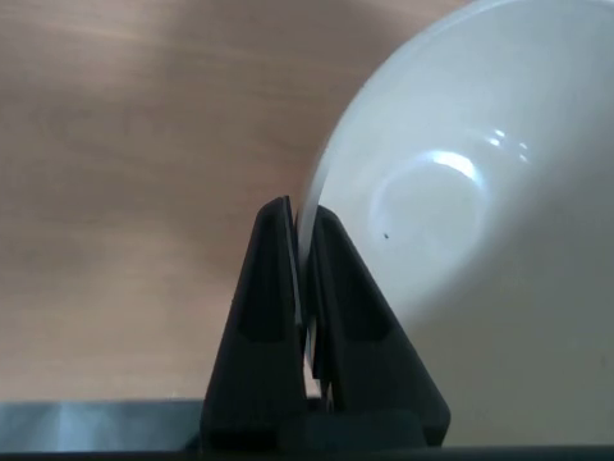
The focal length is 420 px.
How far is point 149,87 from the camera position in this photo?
17.6 centimetres

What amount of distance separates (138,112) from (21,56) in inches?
2.02

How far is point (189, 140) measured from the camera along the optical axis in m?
0.181

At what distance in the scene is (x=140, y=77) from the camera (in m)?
0.175

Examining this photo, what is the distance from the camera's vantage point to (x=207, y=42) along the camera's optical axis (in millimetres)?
184

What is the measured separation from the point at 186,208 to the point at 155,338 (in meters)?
0.059

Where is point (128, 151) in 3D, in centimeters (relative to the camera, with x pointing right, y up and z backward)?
(-7.7, 3.4, -17.4)

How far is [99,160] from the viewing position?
17.0 cm

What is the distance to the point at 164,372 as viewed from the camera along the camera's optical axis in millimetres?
177

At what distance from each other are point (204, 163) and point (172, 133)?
0.019 m

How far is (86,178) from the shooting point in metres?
0.169

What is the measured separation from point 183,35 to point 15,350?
0.152m

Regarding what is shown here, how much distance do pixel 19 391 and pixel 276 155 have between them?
0.150 meters

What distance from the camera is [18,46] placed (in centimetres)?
16.1

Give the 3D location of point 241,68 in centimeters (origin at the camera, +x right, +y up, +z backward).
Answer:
(-3.0, 7.3, -18.8)

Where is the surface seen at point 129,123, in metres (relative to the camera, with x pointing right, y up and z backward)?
(-0.076, 0.046, -0.174)

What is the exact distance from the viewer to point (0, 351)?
159 millimetres

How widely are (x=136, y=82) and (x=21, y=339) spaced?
119mm
